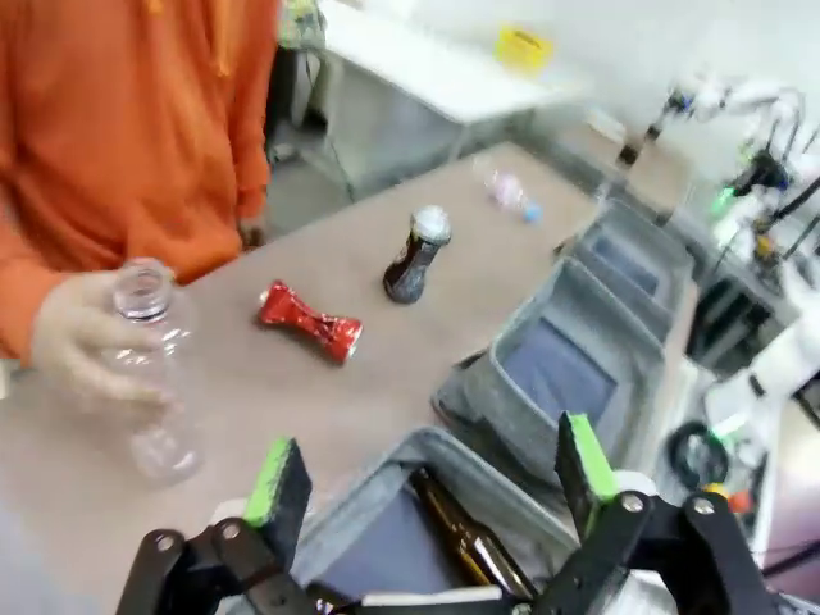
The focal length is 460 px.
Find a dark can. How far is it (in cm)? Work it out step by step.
Position in the image: (417, 256)
Edges: (395, 303), (440, 206)
Span in pixels = √((440 - 395)² + (303 - 206)²) = 107 px
Actual span ≈ 14.0 cm
Distance = focal length · actual span / span in pixels = 460 · 14.0 / 107 = 60.2 cm
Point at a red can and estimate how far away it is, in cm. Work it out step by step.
Position in the image: (309, 322)
Edges: (260, 298), (356, 346)
Span in pixels = √((356 - 260)² + (346 - 298)²) = 107 px
Actual span ≈ 12.3 cm
Distance = focal length · actual span / span in pixels = 460 · 12.3 / 107 = 52.9 cm
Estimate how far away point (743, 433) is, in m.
0.77
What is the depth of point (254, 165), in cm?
65.5
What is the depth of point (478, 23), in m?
2.22
